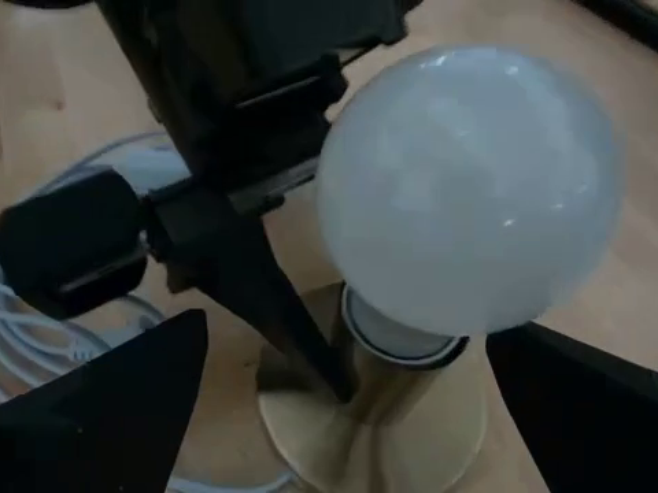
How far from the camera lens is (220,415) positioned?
0.188 metres

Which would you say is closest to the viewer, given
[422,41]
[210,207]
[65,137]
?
[210,207]

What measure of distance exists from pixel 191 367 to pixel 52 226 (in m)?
0.059

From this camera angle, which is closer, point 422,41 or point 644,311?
point 644,311

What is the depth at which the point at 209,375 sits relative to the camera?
19.8cm

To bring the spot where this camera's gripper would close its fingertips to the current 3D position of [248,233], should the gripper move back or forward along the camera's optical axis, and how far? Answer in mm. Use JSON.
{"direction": "forward", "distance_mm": 30}

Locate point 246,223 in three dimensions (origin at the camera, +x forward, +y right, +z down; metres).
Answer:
(0.139, -0.026, -0.007)

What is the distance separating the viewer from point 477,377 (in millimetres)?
209

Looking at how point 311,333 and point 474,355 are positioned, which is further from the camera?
point 474,355

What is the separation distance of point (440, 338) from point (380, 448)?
0.087 metres

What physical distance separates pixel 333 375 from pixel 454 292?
0.083 meters

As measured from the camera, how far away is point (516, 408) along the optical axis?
96mm

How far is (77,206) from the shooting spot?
4.73 inches

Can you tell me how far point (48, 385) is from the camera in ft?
0.215

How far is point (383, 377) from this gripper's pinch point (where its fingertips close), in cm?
4.1

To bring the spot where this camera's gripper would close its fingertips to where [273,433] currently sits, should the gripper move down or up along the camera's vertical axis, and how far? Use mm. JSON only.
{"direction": "down", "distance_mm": 59}

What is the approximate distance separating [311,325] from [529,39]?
370 millimetres

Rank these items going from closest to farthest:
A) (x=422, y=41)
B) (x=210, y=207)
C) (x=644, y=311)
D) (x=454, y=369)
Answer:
(x=210, y=207) → (x=454, y=369) → (x=644, y=311) → (x=422, y=41)

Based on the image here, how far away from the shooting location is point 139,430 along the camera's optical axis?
7.3 cm

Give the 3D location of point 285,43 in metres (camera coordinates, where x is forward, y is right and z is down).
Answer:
(0.104, -0.010, -0.048)

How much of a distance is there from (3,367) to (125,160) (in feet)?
0.441

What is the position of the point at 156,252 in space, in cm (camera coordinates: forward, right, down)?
(13.9, -5.5, 0.2)

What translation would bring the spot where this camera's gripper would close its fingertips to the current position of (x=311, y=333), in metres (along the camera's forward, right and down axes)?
(0.041, -0.009, 0.010)

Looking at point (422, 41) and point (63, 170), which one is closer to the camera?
point (63, 170)

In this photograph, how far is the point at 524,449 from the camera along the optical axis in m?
0.192

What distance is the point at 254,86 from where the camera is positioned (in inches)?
4.34

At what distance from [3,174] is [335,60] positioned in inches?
9.31
